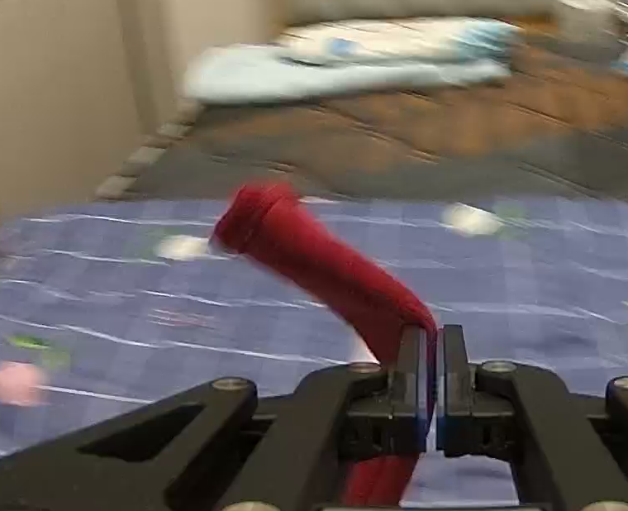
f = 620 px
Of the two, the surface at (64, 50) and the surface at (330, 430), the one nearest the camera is the surface at (330, 430).
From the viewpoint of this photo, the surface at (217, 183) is 0.93 meters away.
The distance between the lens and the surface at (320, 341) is 0.55 meters.
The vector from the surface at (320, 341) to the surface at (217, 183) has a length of 0.45 meters.
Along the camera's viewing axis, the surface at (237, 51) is 1.32 meters out.
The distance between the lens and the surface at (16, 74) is 1.29 meters.
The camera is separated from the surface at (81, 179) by 1.59 meters.
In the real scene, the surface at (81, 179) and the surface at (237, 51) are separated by 0.60 meters, point to point.
